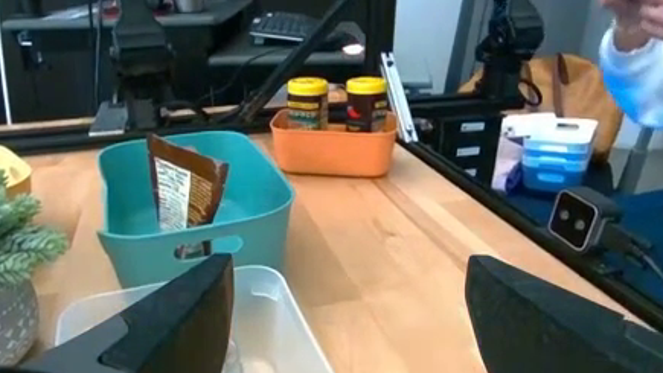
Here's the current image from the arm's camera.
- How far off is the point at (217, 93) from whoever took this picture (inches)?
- 42 in.
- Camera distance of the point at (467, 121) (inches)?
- 36 in.
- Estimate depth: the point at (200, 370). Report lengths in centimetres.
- 8 cm.
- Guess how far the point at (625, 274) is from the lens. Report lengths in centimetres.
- 42 cm.
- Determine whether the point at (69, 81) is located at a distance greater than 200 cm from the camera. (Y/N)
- N.
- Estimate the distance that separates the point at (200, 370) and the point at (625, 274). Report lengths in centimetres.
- 43 cm.
